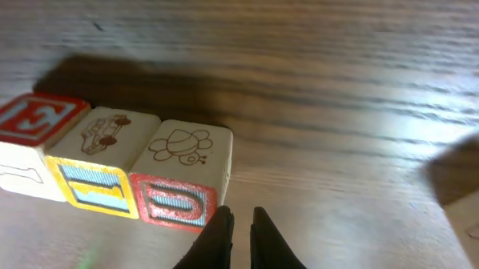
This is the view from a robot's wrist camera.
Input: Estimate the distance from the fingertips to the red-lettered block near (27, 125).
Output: about 0.087 m
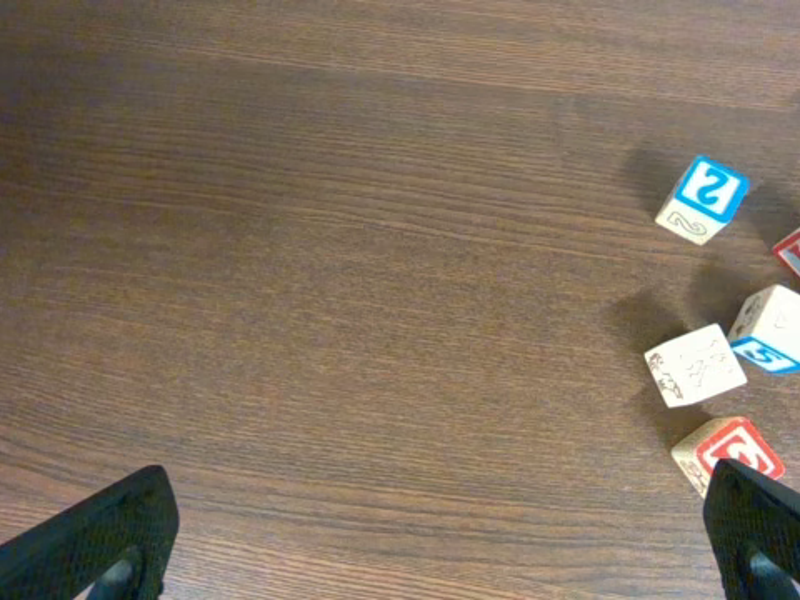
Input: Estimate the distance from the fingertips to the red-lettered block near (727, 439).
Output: about 0.201 m
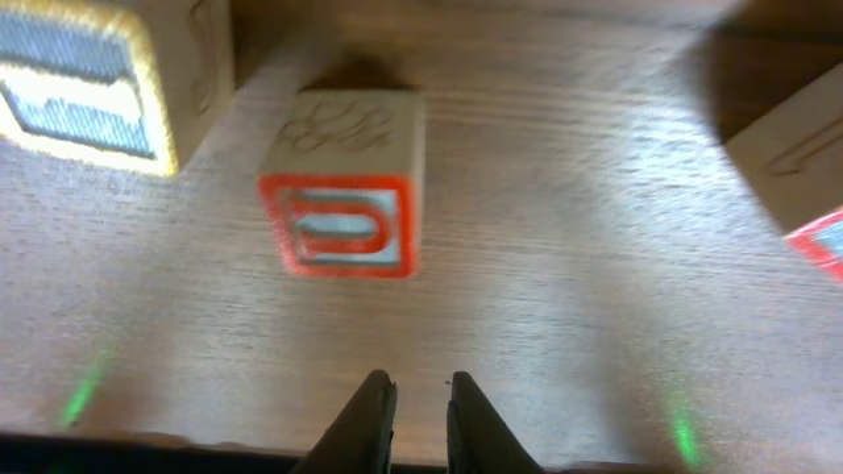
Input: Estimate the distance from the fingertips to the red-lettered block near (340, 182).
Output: about 0.049 m
